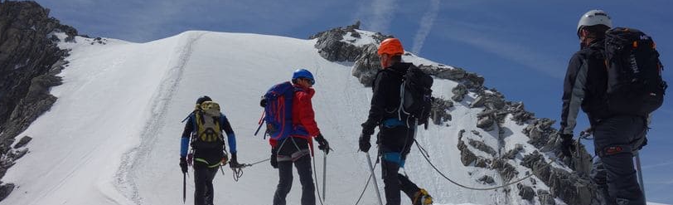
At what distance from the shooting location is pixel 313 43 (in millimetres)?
53495

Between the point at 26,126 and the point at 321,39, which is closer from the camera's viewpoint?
the point at 26,126

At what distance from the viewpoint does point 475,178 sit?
29.8 m

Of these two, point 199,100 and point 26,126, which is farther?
point 26,126

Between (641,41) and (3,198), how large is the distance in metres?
23.3

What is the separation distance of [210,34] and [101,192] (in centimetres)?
3543

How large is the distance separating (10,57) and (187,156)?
4846 centimetres

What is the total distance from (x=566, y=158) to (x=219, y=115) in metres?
5.24

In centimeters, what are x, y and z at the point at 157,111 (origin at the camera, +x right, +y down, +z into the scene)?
(-851, 43, 2857)

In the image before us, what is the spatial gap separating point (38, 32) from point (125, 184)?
4172 cm

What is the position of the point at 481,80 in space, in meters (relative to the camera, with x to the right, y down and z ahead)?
(10.39, -1.54, 43.42)

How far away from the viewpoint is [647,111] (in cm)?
485

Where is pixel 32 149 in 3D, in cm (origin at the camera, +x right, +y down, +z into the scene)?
(-1421, 221, 2809)

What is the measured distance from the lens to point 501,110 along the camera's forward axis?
36.8 metres

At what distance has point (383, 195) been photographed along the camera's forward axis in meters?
25.0

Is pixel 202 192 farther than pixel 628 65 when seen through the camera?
Yes

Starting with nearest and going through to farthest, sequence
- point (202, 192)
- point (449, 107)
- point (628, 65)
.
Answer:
point (628, 65), point (202, 192), point (449, 107)

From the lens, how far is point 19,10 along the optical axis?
54951 mm

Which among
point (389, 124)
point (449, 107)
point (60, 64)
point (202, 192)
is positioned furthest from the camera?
point (60, 64)

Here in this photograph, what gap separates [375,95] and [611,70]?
2.37 meters

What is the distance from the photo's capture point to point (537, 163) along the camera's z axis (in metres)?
30.2

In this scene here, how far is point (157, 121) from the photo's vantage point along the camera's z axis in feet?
88.0

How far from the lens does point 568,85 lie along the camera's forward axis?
5.16m
